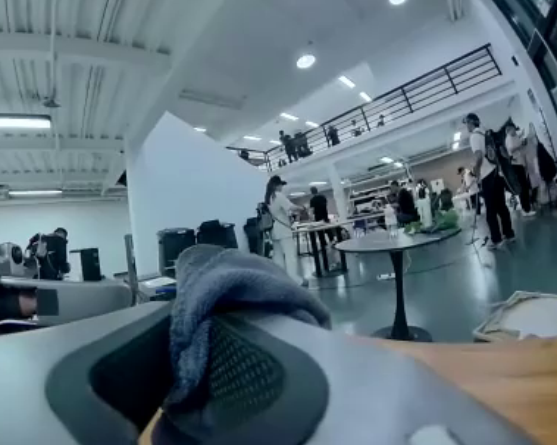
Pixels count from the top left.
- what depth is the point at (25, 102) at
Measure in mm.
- 1115 millimetres.
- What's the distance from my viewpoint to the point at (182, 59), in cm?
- 142.6 centimetres.
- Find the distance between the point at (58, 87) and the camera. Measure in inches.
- 48.1 inches.
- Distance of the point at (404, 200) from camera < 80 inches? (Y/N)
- N.
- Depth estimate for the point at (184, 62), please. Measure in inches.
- 57.8 inches.
